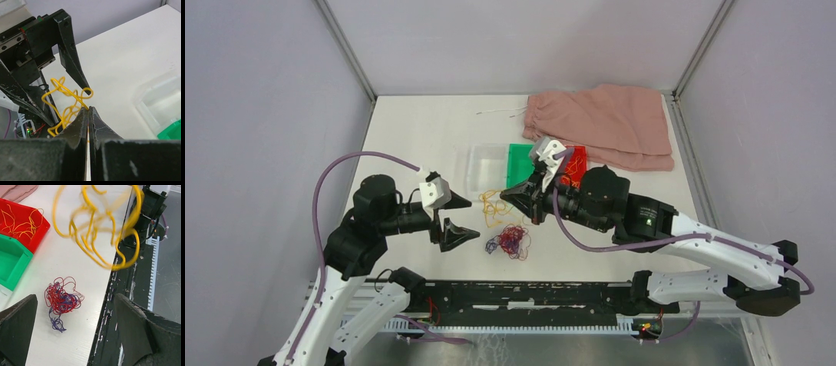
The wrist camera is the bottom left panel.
[INFO] the spot at pixel (39, 218) z-depth: 47.8 centimeters
[INFO] greater camera distance (the spot at pixel (132, 330), the spot at pixel (140, 228)): The spot at pixel (140, 228)
[INFO] measured depth of the spot at pixel (32, 212): 46.4 centimeters
[INFO] range to the spot at pixel (57, 234): 53.3 centimeters
[INFO] the spot at pixel (92, 310) depth from viewpoint: 44.0 centimeters
[INFO] the spot at pixel (42, 289) z distance from camera: 44.4 centimeters
